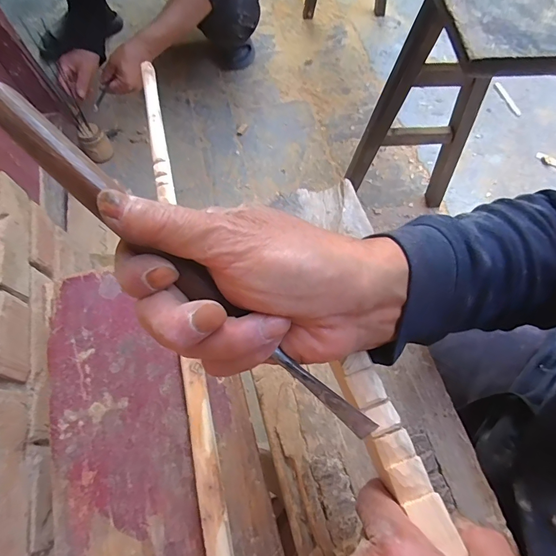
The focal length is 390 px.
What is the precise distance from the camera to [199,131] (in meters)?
1.173

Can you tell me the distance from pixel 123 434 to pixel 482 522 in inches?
12.41

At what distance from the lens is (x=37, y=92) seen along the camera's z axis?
1.024 m

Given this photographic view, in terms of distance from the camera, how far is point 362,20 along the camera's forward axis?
4.499ft

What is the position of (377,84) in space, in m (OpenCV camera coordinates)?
(0.316, -0.611, 1.223)

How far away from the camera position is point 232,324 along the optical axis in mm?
174

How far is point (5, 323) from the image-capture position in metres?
0.457

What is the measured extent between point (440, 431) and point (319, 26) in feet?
4.745

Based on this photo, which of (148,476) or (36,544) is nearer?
(148,476)

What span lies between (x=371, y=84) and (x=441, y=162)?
1.591 feet

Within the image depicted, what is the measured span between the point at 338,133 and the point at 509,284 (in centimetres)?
100.6

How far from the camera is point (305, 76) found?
1.266 meters

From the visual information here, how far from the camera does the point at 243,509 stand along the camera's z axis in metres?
0.329

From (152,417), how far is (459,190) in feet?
3.263

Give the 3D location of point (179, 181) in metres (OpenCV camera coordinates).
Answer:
(-0.270, -0.264, 1.066)

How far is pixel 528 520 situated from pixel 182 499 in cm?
28.2

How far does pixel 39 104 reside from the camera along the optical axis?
104.2cm

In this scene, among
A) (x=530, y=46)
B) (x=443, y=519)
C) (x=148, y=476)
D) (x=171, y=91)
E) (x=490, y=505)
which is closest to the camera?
(x=443, y=519)

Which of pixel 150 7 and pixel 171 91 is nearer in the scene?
pixel 171 91

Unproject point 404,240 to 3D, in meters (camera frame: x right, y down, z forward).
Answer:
(0.067, -0.020, 0.203)

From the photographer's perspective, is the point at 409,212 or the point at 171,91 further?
the point at 171,91

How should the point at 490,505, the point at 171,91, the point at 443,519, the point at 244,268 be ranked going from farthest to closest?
the point at 171,91
the point at 490,505
the point at 443,519
the point at 244,268

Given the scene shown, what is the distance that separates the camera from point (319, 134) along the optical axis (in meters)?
1.142
